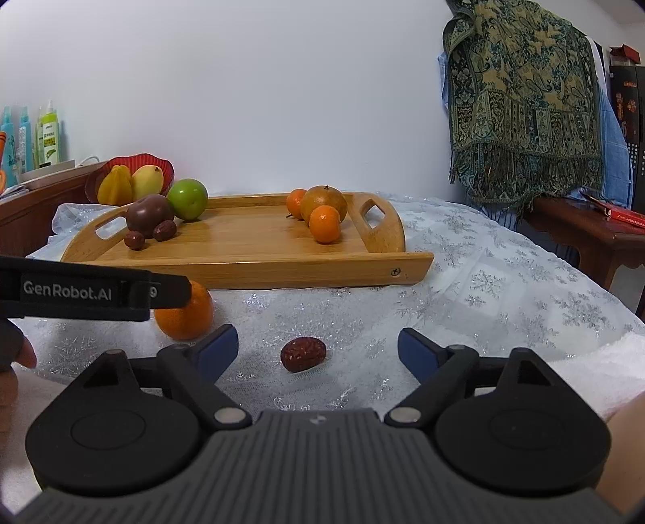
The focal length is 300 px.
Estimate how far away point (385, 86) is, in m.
0.658
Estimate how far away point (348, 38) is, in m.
0.603
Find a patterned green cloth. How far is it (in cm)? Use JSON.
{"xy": [523, 82], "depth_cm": 55.7}
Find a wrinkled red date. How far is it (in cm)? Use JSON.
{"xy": [301, 353], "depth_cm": 15.6}
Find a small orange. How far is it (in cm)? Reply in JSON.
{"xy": [191, 321], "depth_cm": 17.2}
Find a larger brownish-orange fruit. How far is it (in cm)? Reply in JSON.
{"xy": [321, 195], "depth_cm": 32.2}
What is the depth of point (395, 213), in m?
0.292
